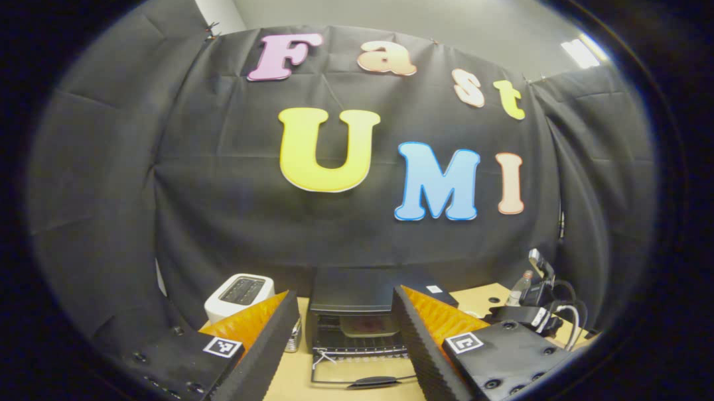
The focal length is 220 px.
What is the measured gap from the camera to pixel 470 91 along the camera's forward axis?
76.2cm

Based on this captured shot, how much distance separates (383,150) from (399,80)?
352mm

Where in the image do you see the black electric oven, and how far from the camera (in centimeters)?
(355, 289), 47.2 centimeters

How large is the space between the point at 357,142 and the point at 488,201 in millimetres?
617

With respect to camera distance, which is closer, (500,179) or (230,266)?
(230,266)

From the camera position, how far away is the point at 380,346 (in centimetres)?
42.4

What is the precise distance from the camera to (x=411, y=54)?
0.706 meters

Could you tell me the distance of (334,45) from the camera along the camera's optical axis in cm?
66.2

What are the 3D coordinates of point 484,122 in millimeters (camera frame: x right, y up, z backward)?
(592, 394, -780)

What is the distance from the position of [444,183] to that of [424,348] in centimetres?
76.3

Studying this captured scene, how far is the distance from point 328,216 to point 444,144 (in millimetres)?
542

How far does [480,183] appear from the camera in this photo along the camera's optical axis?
0.778 m

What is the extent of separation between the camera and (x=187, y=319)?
2.018 feet

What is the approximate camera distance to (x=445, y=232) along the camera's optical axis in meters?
0.764

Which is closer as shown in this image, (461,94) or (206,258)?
(206,258)

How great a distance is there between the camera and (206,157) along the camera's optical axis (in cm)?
60.3

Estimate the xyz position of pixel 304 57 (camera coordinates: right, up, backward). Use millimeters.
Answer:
(-196, 651, -649)

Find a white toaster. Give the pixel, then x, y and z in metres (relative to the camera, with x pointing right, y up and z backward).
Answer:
[239, 291], at (-0.289, -0.264, -0.426)
